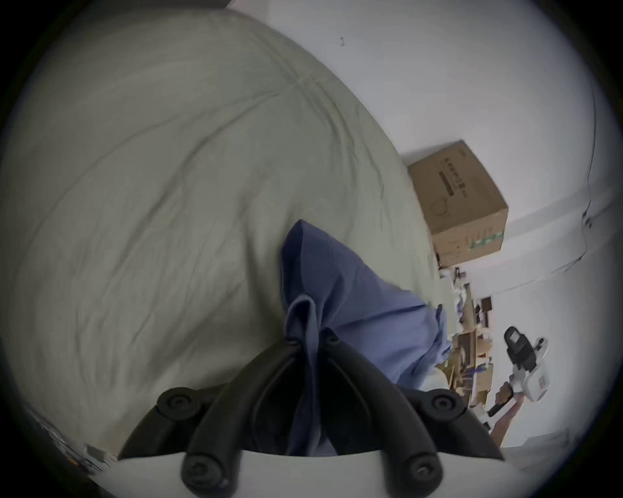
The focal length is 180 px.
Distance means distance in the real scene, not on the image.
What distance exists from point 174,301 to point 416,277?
0.435 m

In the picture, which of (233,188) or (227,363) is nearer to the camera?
(227,363)

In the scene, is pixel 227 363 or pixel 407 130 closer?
pixel 227 363

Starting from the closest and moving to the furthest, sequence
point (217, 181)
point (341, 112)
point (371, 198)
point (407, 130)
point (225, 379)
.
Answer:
point (225, 379) → point (217, 181) → point (371, 198) → point (341, 112) → point (407, 130)

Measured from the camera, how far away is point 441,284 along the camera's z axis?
75.5cm

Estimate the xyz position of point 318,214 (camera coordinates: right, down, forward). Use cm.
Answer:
(0.6, -3.1, 16.2)

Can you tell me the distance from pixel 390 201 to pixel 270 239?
345 mm

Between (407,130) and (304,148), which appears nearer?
(304,148)

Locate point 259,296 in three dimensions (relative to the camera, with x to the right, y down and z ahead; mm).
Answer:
(-30, 26, 100)

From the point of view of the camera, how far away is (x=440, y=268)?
0.893m

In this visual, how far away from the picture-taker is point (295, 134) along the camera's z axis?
7.02 inches

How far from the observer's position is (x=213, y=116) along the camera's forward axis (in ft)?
0.350

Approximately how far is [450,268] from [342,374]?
154.5cm

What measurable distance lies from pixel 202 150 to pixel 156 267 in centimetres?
7.9

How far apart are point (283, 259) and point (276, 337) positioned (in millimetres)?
49

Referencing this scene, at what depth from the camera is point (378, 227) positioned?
266 mm

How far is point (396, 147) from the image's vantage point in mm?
1038

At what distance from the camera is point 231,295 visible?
87 millimetres

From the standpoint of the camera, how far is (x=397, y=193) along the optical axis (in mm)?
467

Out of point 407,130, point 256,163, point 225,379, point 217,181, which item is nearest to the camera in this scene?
point 225,379

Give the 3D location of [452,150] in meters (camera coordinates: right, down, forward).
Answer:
(0.954, -0.674, 0.889)

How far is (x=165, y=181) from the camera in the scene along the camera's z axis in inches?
2.94

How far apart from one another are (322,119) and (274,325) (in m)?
0.300
